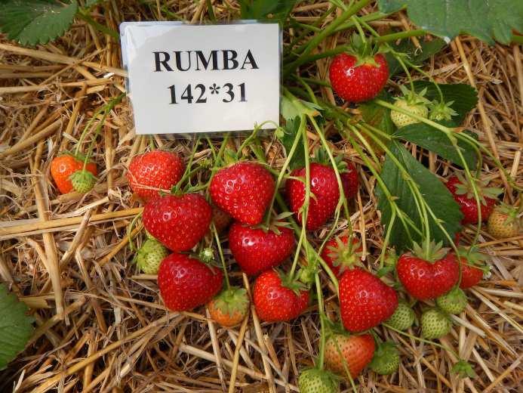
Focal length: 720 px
* **width across the strawberry at 177,220:** 4 centimetres.
* **the unripe green strawberry at 151,256 width across:** 2 centimetres.
* **the green leaf at 409,202 width (real):** 4 centimetres.
* **max dimension of the white sign at 201,75:** 9 centimetres.
* **the unripe green strawberry at 151,256 → the green leaf at 409,202 length:** 16 centimetres.
* **length (the green leaf at 409,202):** 7 centimetres.
* **true length of the strawberry calyx at 479,186:** 3 centimetres.
